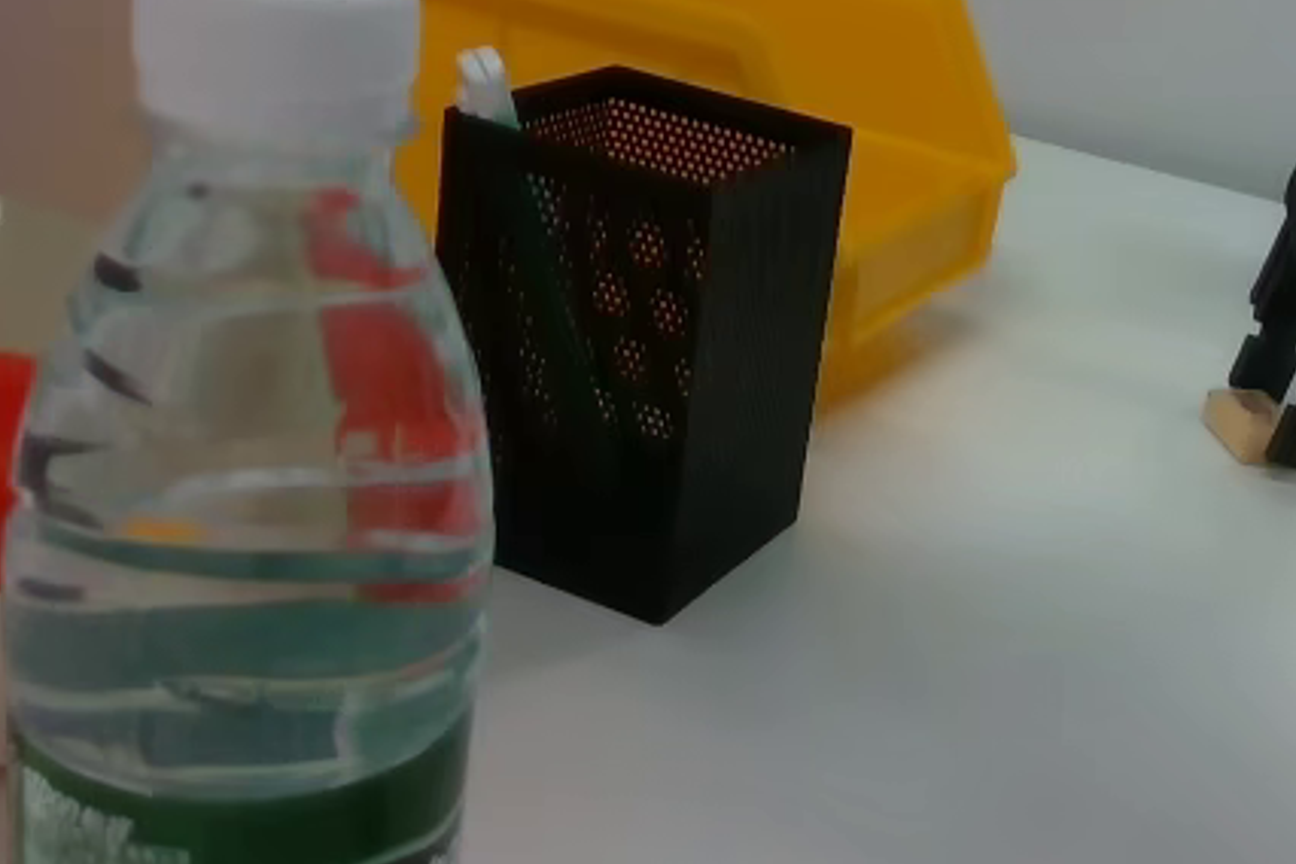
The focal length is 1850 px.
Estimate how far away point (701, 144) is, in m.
0.475
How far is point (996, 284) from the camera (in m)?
0.706
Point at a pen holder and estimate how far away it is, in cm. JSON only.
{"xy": [637, 244], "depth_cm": 40.9}
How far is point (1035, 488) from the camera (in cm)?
53.7
